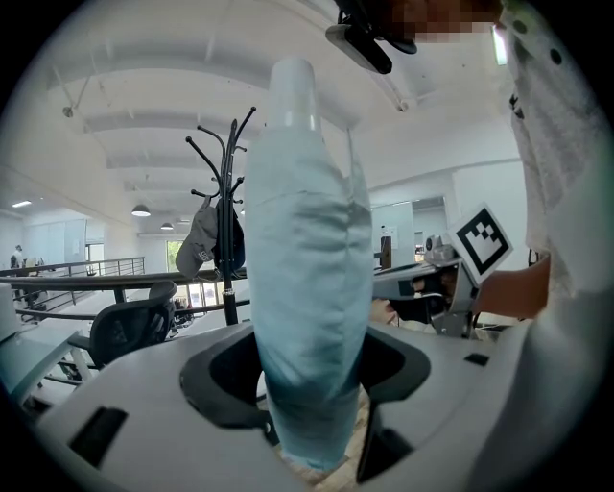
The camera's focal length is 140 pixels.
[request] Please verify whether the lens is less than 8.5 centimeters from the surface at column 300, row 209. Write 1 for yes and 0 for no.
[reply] 1
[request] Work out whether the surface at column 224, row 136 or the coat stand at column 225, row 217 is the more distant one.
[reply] The surface at column 224, row 136
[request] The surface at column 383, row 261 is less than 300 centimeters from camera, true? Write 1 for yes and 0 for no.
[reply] 1
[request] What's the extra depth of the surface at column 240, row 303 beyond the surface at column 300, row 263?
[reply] 84 centimeters
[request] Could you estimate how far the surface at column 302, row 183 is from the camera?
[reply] 6 centimeters
